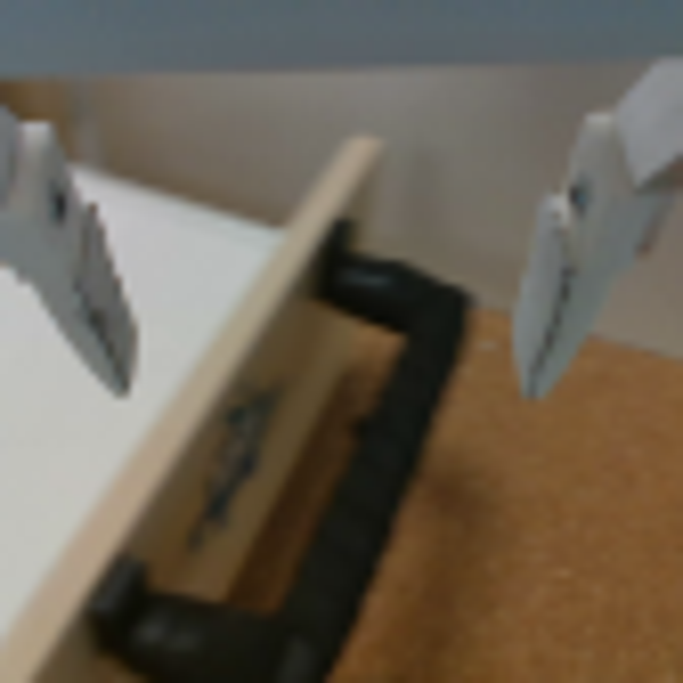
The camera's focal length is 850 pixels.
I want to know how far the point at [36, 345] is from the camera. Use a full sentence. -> The distance from the camera to the point at [36, 345] is 0.479 meters.
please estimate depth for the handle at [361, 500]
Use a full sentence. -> From the lens, the handle at [361, 500] is about 0.322 meters away.
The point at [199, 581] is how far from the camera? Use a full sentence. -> From the lens, the point at [199, 581] is about 0.396 meters away.
